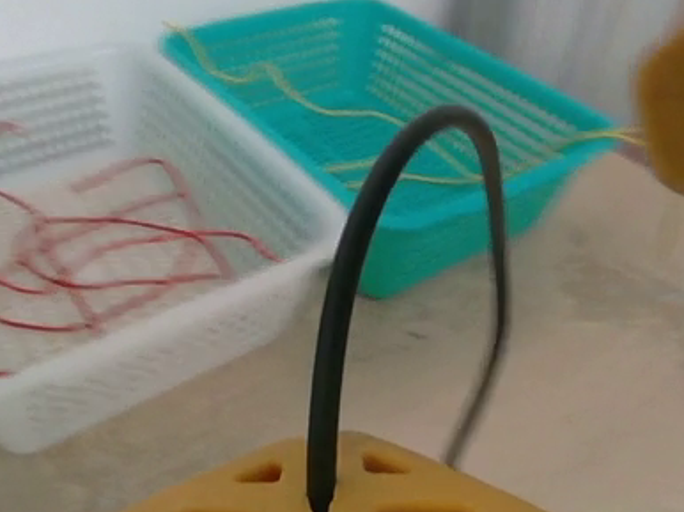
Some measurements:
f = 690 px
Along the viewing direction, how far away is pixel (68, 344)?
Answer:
467 millimetres.
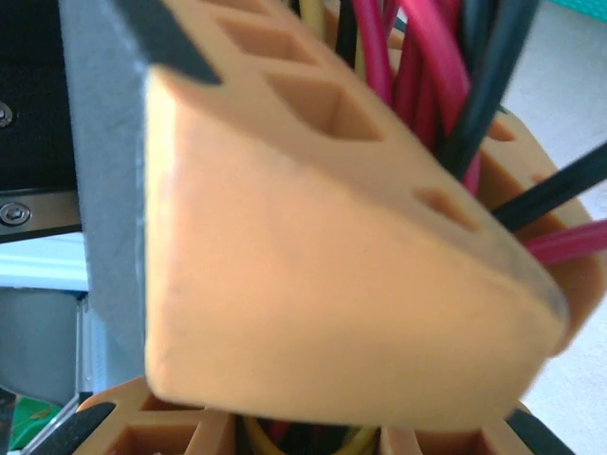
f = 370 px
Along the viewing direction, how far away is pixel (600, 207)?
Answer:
284 millimetres.
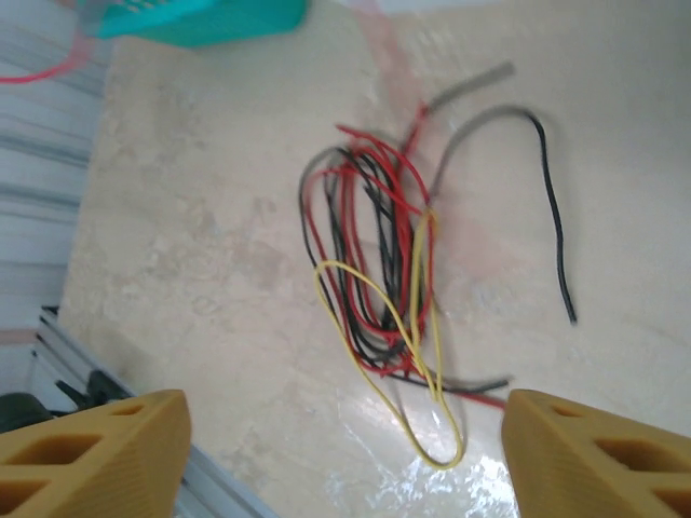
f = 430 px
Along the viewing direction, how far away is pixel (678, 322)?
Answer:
213 millimetres.
